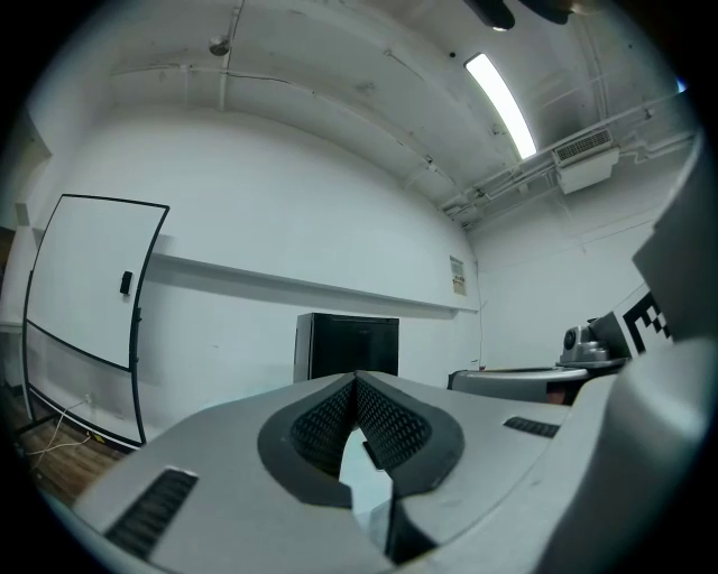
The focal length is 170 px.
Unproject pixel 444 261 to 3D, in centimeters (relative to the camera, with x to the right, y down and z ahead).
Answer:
(112.5, -32.7, 209.1)

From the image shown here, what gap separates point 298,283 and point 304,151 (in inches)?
49.22

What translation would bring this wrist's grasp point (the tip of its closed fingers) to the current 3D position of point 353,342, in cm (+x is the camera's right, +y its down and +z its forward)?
(-3.1, 16.9, 53.9)

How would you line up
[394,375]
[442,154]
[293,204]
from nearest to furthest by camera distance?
[394,375], [293,204], [442,154]

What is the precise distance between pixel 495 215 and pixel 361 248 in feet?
8.66

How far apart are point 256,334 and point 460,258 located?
2725 millimetres

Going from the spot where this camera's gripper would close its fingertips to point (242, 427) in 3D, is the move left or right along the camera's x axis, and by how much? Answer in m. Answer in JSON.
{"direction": "left", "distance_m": 0.052}

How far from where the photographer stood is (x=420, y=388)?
8.1cm

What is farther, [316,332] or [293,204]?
[293,204]

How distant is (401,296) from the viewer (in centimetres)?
152.9

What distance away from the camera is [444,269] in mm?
2054

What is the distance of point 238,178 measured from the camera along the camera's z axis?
3.136ft

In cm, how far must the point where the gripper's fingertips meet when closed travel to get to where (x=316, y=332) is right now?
52.2

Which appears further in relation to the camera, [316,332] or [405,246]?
[405,246]

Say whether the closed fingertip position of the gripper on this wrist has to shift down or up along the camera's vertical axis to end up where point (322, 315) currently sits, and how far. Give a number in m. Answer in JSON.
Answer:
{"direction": "down", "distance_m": 0.055}

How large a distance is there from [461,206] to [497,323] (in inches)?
74.30

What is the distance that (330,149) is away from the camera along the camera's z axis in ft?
4.84

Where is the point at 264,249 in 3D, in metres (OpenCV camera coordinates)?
(-0.614, -0.239, 0.994)

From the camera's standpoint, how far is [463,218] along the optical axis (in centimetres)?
252.9

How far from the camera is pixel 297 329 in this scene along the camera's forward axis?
851 mm

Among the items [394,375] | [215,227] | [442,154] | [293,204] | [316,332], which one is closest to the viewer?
[316,332]

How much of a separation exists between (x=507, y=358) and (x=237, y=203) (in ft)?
11.43

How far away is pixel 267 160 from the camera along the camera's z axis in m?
1.10

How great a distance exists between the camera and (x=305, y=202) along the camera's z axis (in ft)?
3.98

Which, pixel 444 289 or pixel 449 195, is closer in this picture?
pixel 444 289

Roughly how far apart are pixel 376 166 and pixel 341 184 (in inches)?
28.13

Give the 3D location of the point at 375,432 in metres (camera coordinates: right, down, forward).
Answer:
(0.008, 0.079, 0.075)
